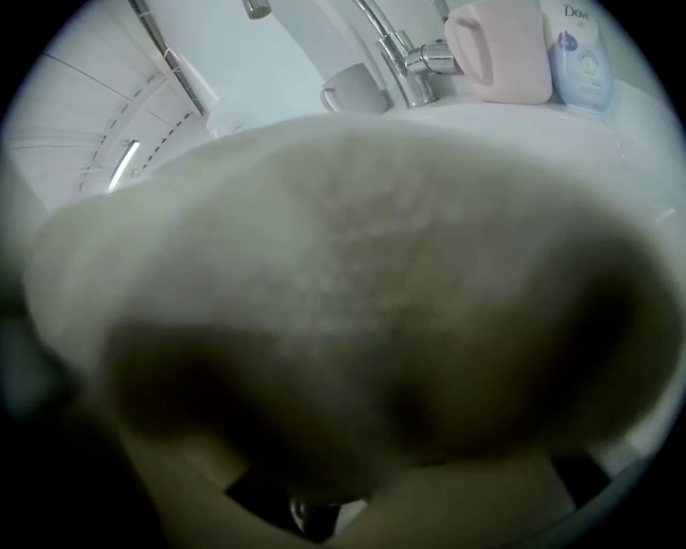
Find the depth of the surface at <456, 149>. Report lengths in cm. 13.1 centimeters
